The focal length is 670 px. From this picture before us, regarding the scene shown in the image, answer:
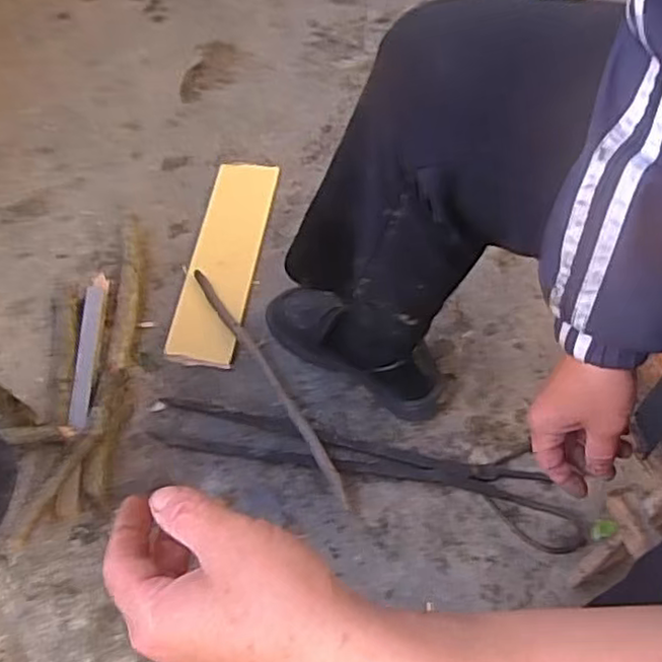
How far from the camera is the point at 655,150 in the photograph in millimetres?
352

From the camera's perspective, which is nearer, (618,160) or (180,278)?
(618,160)

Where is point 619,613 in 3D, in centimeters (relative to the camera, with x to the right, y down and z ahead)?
(10.1, 9.9, 21.2)

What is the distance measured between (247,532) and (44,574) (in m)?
0.562

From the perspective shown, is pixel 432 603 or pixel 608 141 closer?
pixel 608 141

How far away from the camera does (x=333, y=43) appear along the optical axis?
1.160 m

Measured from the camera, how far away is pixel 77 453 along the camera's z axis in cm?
73.5

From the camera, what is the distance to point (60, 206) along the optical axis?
1018 mm

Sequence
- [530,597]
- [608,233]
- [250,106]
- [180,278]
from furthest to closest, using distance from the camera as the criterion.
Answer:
[250,106], [180,278], [530,597], [608,233]

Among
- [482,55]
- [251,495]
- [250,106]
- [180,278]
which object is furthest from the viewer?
[250,106]

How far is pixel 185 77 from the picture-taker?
3.724ft

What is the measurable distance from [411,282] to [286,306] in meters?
0.262

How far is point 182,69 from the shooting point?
1.155 metres

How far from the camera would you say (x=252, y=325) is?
0.866 metres

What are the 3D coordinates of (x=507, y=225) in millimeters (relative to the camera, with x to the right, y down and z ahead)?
(128, -72, 486)

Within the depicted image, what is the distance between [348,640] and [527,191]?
337 mm

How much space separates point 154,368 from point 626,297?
0.621 m

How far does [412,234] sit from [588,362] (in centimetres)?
18.2

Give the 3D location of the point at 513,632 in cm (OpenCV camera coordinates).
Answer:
(6.1, 10.1, 20.6)

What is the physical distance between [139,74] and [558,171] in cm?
90.8

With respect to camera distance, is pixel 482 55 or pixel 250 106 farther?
pixel 250 106

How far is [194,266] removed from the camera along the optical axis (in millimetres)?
911

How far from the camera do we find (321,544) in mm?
688
